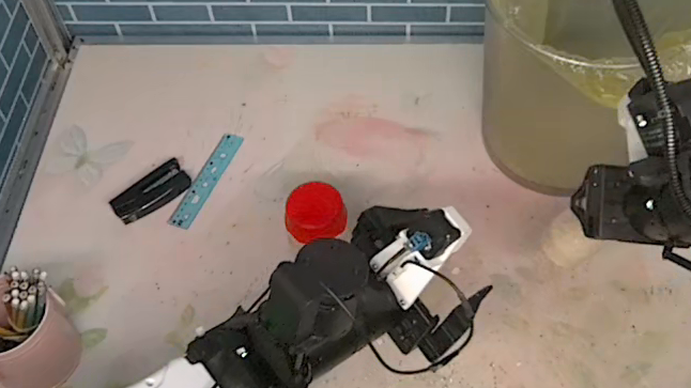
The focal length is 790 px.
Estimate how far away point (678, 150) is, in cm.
57.1
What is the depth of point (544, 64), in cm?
84.8
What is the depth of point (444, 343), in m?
0.695
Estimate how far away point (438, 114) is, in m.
1.147
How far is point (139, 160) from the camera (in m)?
1.088
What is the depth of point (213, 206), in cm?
104.4
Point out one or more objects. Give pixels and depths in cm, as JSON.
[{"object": "black stapler", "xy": [163, 184], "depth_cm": 103.0}, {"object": "teal ruler", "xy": [211, 175], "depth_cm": 107.4}]
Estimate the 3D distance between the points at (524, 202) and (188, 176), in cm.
45.1
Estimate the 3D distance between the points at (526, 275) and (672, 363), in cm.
19.4
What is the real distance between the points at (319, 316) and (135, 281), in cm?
47.0
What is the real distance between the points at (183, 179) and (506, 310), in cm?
45.4
